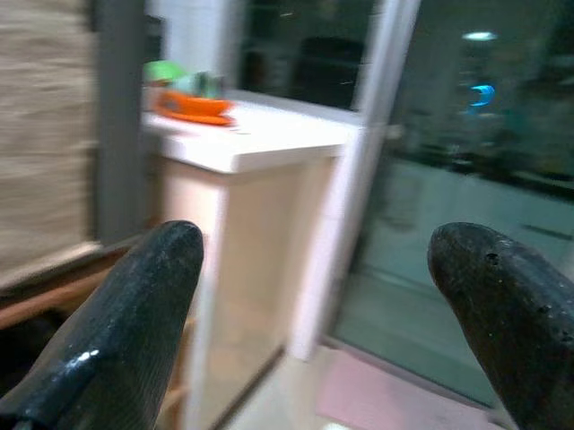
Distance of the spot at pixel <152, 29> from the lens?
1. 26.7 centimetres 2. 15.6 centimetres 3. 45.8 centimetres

3.

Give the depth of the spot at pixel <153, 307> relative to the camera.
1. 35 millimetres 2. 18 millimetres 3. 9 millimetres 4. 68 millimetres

4.

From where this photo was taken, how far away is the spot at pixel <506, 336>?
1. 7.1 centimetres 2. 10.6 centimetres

1.

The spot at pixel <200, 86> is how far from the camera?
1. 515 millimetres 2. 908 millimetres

2.

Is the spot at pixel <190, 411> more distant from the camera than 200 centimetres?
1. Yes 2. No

2.

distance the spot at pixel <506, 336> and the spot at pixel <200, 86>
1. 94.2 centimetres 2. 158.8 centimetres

1.

